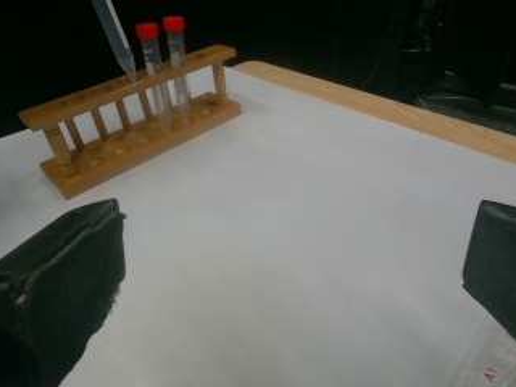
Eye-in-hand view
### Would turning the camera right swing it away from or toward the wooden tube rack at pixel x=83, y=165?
Away from.

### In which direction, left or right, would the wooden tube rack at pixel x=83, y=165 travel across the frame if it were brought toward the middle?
Right.

